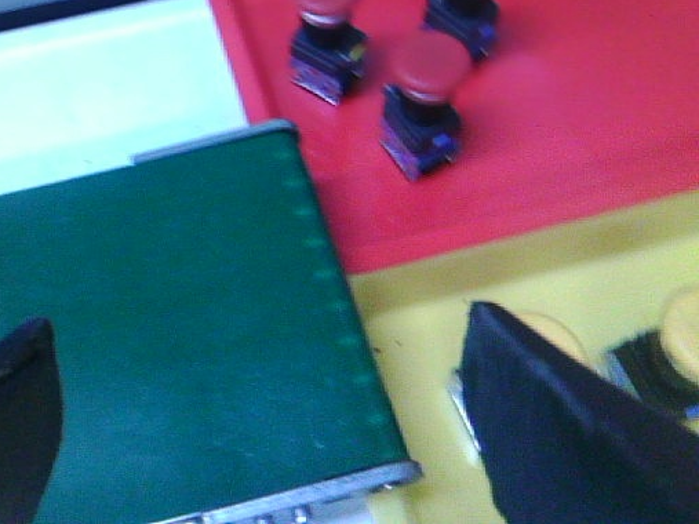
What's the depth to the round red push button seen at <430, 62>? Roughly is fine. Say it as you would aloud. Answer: three hundred twenty-one millimetres
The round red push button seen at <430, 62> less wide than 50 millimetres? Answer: yes
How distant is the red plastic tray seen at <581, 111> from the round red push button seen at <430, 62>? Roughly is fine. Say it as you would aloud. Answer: one hundred twenty-eight millimetres
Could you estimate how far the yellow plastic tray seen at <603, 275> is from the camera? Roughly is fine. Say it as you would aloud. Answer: three hundred forty-two millimetres
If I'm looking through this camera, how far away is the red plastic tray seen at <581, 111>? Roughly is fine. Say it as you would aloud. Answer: three hundred ninety-two millimetres
